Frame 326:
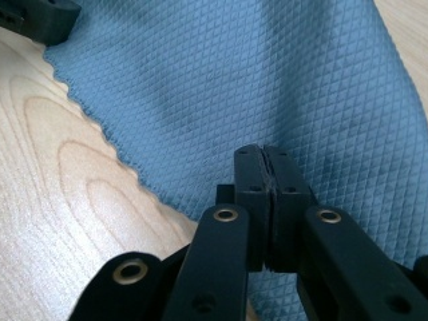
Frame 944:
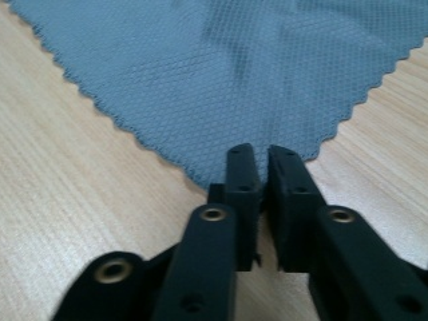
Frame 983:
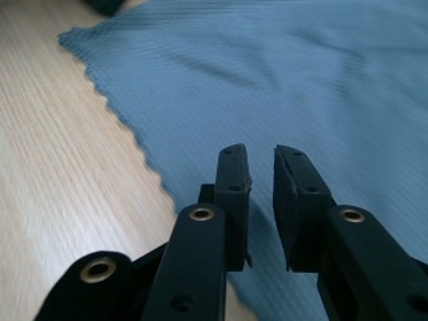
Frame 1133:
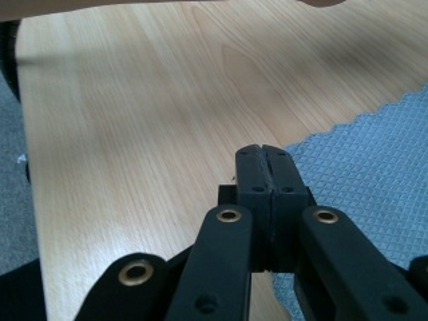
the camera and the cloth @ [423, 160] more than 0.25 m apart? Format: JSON {"answer": false}
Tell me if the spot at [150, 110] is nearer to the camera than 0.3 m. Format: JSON {"answer": true}
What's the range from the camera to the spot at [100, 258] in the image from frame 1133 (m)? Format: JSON {"answer_m": 0.136}
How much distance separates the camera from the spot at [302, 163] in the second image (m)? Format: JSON {"answer_m": 0.089}
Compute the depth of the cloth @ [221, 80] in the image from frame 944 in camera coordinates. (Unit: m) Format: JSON {"answer_m": 0.130}
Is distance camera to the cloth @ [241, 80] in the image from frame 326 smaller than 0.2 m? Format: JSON {"answer": true}
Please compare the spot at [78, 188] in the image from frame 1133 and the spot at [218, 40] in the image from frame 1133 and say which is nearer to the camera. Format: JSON {"answer": "spot at [78, 188] in the image from frame 1133"}
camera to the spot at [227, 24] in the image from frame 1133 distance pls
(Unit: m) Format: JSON {"answer_m": 0.229}
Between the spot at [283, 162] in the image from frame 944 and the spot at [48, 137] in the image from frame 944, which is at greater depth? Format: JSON {"answer": "spot at [48, 137] in the image from frame 944"}
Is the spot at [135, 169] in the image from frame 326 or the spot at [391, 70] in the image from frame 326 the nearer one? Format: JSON {"answer": "spot at [391, 70] in the image from frame 326"}
